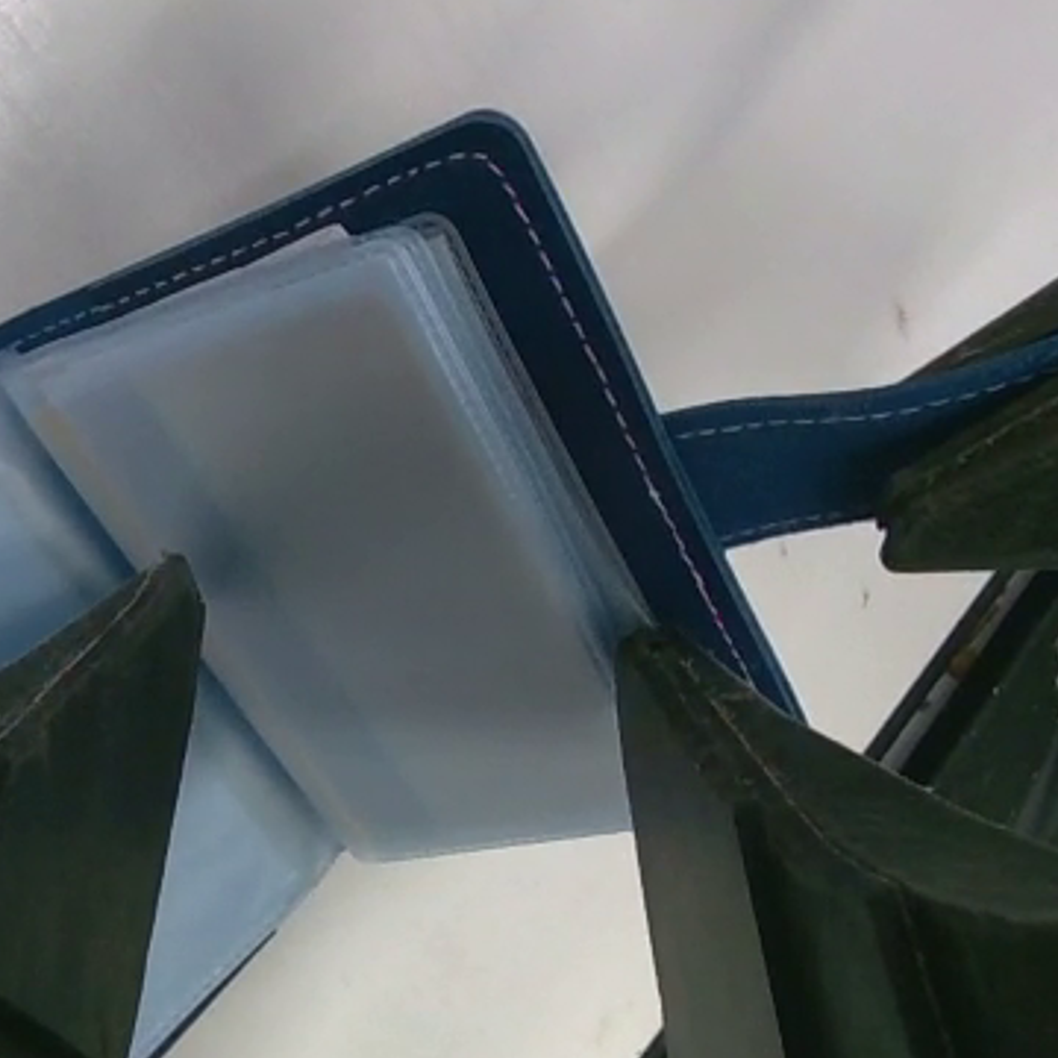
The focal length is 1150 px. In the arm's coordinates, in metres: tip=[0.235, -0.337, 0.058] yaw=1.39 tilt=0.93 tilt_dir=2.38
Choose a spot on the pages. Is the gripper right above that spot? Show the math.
Pages: pixel (365, 495)
Where the gripper would land: (411, 652)
Gap right in the picture ≈ -0.009 m
Gap up in the picture ≈ 0.022 m
Picture right, in the arm's axes = (cos(yaw), sin(yaw)) = (cos(1.39), sin(1.39)) = (0.180, 0.984)
Picture up, in the arm's axes = (-sin(yaw), cos(yaw)) = (-0.984, 0.180)
Move = gap right · picture right + gap up · picture up = -0.009 · (0.180, 0.984) + 0.022 · (-0.984, 0.180) = (-0.023, -0.005) m
New position = tip + move = (0.235, -0.337) + (-0.023, -0.005) = (0.212, -0.342) m
Length of the move = √((-0.023)² + (-0.005)²) = 0.024 m
Lined up (within 0.02 m)? 0.024 ≥ 0.02, so no
